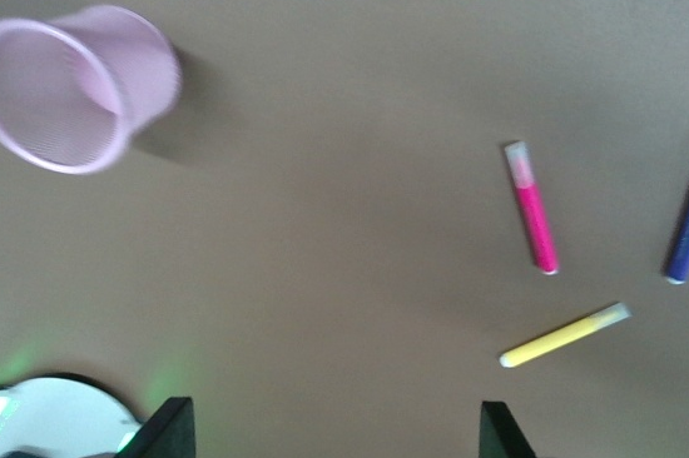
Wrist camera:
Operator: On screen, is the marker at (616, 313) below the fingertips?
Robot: no
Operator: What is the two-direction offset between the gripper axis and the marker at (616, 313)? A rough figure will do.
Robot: right 251 mm, down 29 mm
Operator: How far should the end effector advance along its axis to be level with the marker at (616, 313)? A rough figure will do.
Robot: 304 mm
